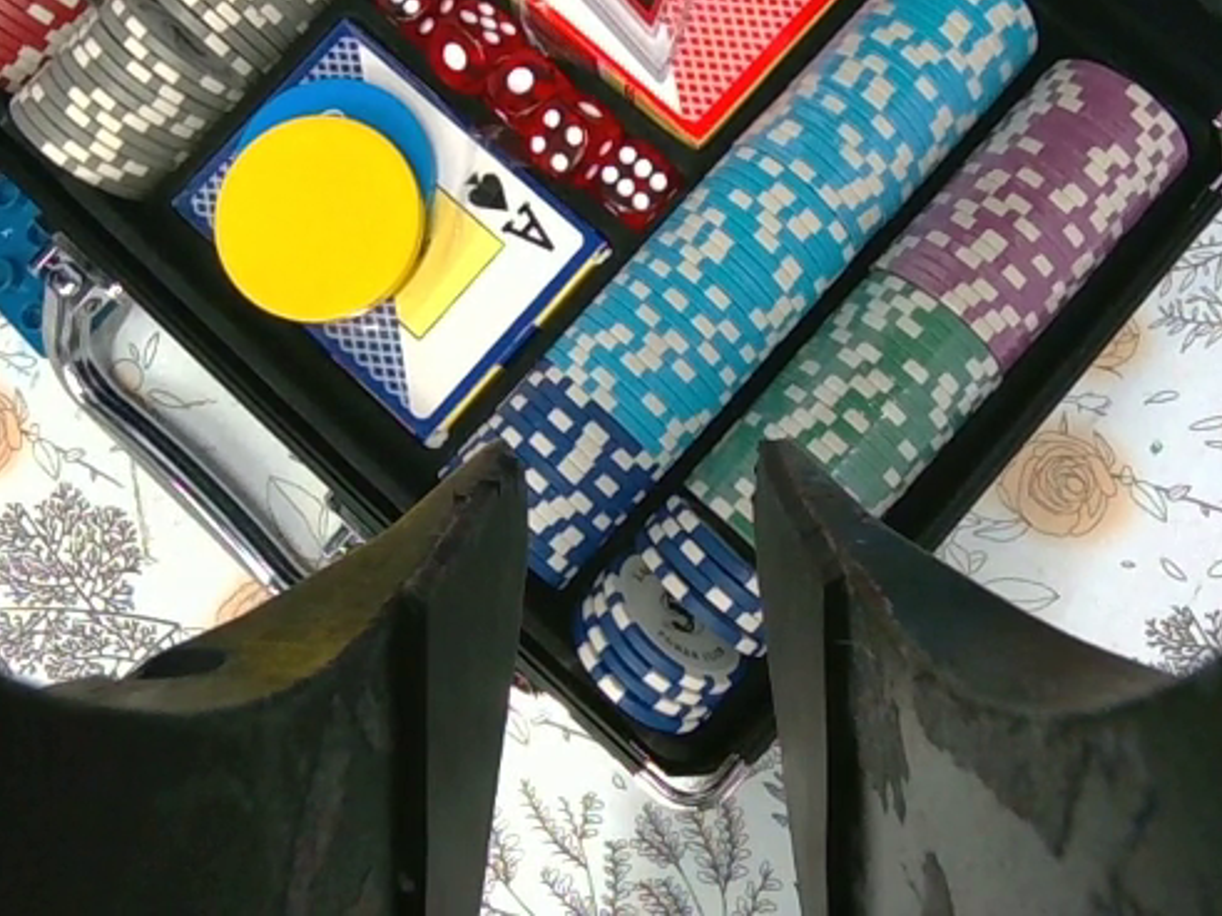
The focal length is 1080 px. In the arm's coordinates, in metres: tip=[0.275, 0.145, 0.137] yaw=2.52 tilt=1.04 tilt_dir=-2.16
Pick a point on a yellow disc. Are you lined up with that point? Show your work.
Yellow disc: at (322, 220)
Spot straight below the gripper: (673, 480)
Error right in the picture ~ -0.081 m
Error up in the picture ~ 0.062 m
Picture right, in the arm's axes = (cos(yaw), sin(yaw)) = (cos(2.52), sin(2.52)) = (-0.813, 0.582)
Picture up, in the arm's axes = (-sin(yaw), cos(yaw)) = (-0.582, -0.813)
Move = error right * picture right + error up * picture up = -0.081 * (-0.813, 0.582) + 0.062 * (-0.582, -0.813) = (0.030, -0.098) m
Target = tip + move = (0.275, 0.145) + (0.030, -0.098) = (0.305, 0.047) m
Distance to move = sqrt(0.030**2 + (-0.098)**2) = 0.102 m
Lined up (within 0.02 m)? 0.102 >= 0.02, so no
